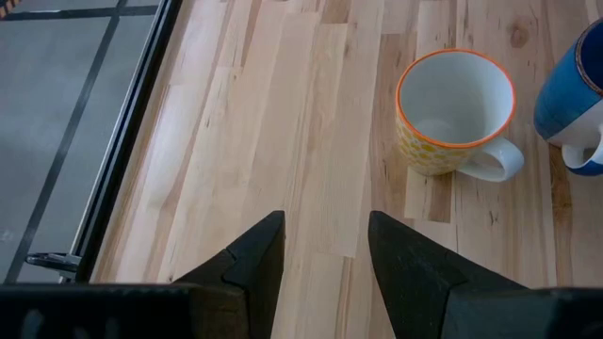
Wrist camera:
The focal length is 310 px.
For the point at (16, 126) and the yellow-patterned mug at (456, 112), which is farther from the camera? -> the point at (16, 126)
